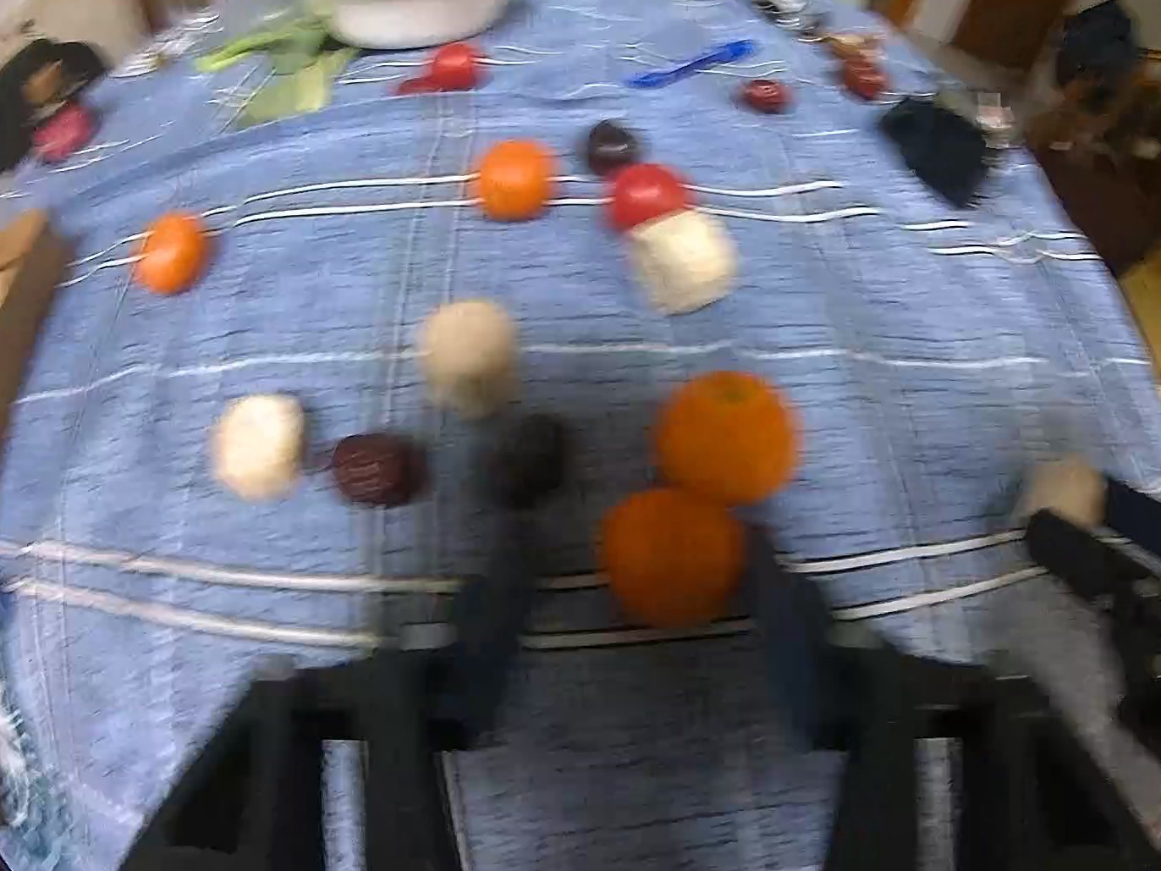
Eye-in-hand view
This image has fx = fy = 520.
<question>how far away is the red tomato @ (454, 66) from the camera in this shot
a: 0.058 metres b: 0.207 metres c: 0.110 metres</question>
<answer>b</answer>
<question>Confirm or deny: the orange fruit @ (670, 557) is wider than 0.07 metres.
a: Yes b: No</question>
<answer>b</answer>
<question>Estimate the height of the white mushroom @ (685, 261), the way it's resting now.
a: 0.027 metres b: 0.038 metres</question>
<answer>a</answer>
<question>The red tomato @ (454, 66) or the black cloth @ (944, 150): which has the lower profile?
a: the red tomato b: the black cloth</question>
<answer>a</answer>
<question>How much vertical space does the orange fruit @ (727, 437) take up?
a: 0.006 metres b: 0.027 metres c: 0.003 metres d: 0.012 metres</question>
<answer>b</answer>
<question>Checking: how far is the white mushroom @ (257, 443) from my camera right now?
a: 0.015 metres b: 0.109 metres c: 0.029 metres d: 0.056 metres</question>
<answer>b</answer>
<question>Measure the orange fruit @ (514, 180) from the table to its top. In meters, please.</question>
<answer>0.021 metres</answer>
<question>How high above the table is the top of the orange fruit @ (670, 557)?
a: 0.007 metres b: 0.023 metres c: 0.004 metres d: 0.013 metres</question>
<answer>b</answer>
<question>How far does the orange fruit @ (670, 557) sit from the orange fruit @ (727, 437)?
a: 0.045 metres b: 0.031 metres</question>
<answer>b</answer>
